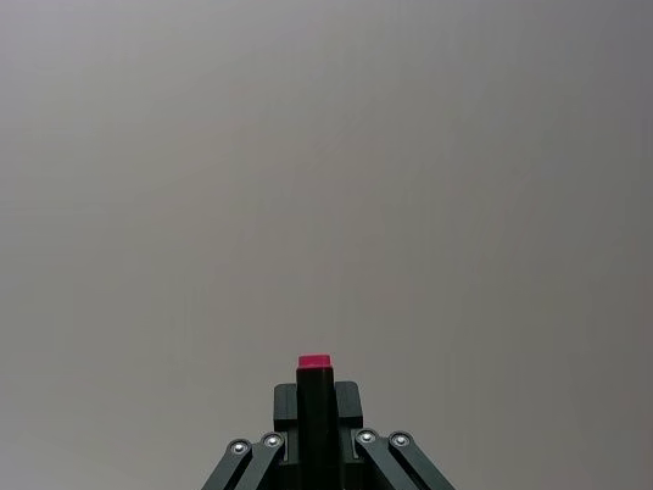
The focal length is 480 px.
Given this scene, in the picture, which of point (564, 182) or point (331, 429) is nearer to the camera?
point (331, 429)

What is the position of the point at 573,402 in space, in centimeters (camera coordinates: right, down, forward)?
(19.7, 12.6, 38.4)

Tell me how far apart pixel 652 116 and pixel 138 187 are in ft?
1.353

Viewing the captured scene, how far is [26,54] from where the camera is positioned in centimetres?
41.4

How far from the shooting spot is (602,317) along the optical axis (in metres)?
0.378

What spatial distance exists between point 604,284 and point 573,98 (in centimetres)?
14.6

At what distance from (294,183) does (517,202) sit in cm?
18.2

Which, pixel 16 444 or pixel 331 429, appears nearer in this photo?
pixel 331 429

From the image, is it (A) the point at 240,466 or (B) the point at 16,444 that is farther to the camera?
(B) the point at 16,444

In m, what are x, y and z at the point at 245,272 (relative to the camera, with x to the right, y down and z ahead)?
(-0.070, 0.024, 0.411)

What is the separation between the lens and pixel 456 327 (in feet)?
1.334

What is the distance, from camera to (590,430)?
15.00 inches

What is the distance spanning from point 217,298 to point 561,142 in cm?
30.8

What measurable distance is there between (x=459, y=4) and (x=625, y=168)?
18.0cm

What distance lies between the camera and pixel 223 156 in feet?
1.322

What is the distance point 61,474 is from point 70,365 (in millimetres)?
114

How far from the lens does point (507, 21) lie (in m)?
0.376

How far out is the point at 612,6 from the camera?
1.194 feet

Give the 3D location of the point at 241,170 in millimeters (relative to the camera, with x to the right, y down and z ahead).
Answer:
(-72, -63, 403)

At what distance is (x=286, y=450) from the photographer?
141 mm

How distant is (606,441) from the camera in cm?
37.8
